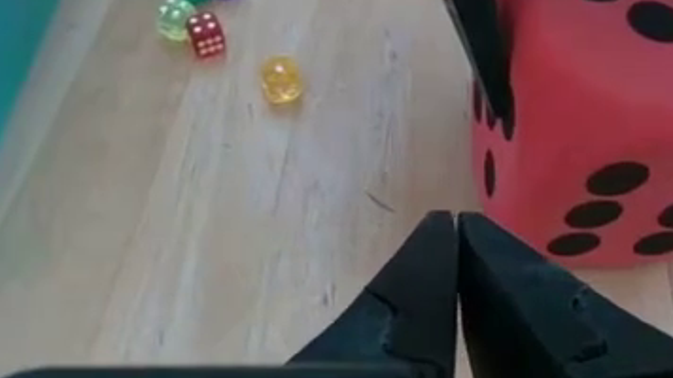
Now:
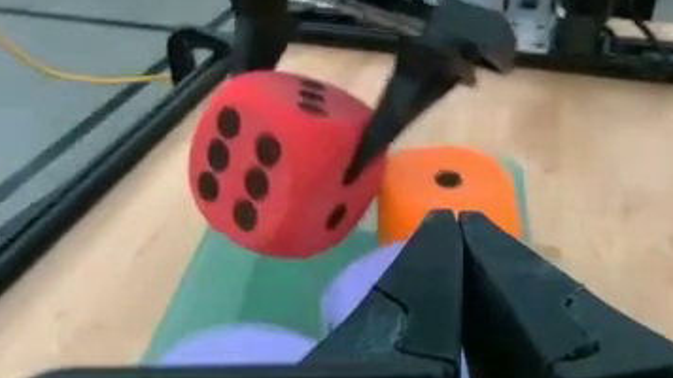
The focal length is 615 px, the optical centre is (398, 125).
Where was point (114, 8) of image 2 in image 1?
out of view
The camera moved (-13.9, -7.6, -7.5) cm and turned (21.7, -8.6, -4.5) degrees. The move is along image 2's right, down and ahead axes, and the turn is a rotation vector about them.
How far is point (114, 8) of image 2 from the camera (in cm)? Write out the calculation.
Same point in image 1: out of view, so can't triangulate
Estimated depth ≈ 302.1 cm
